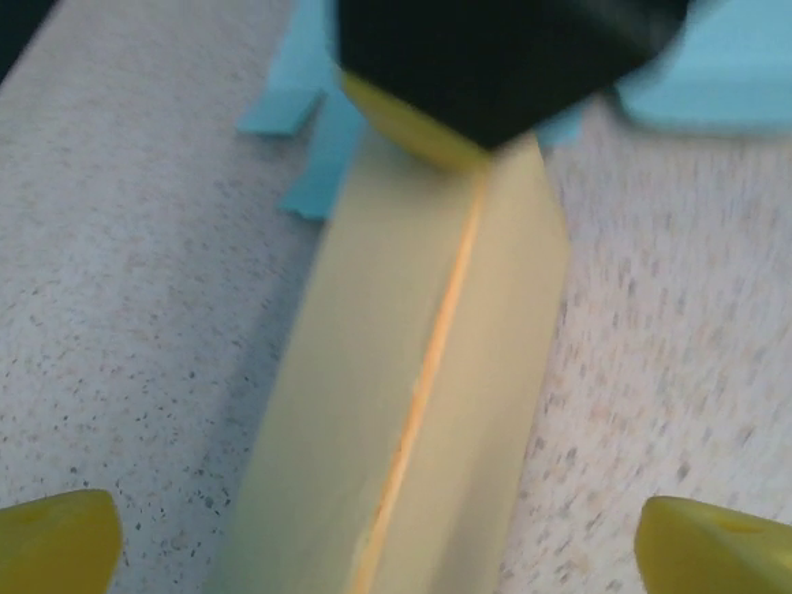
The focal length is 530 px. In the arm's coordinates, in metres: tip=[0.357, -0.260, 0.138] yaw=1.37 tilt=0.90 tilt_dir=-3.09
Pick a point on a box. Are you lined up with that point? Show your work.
Box: at (396, 410)
Going straight down, the gripper lands at: (409, 526)
Offset right in the image: about 0.000 m
Offset up in the image: about 0.025 m
Image right, in the arm's axes = (cos(yaw), sin(yaw)) = (cos(1.37), sin(1.37)) = (0.199, 0.980)
Image up, in the arm's axes = (-sin(yaw), cos(yaw)) = (-0.980, 0.199)
Move = offset right * image right + offset up * image up = 0.000 * (0.199, 0.980) + 0.025 * (-0.980, 0.199) = (-0.025, 0.005) m
New position = tip + move = (0.357, -0.260) + (-0.025, 0.005) = (0.332, -0.255) m
Length of the move = sqrt((-0.025)^2 + 0.005^2) = 0.025 m
Lined up (within 0.02 m)? 0.025 >= 0.02, so no
